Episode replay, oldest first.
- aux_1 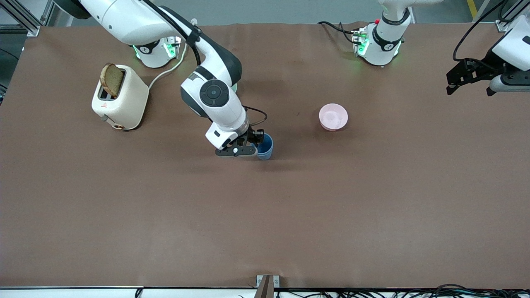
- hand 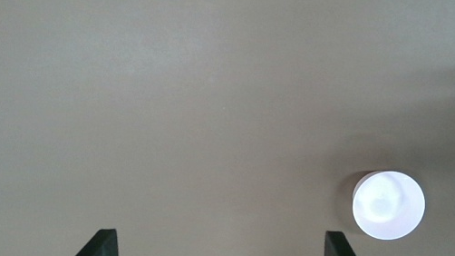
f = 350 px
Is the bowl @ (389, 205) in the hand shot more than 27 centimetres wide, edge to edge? No.
